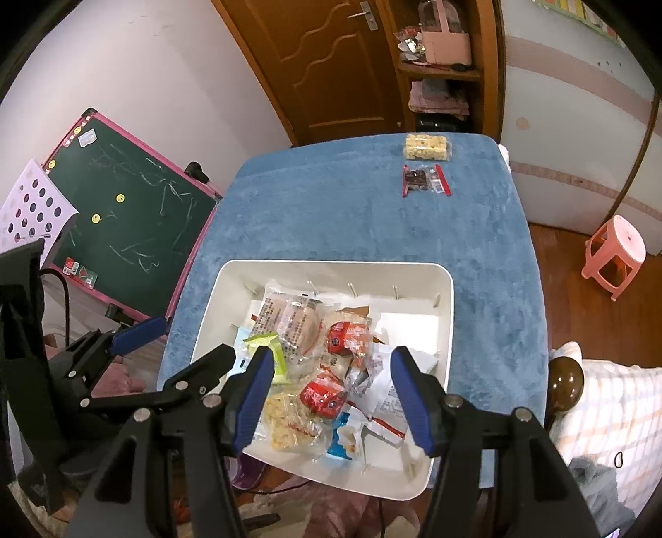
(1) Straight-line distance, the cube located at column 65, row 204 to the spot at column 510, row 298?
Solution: The camera can't see the cube from here.
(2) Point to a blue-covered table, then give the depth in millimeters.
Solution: column 331, row 215, 439 millimeters
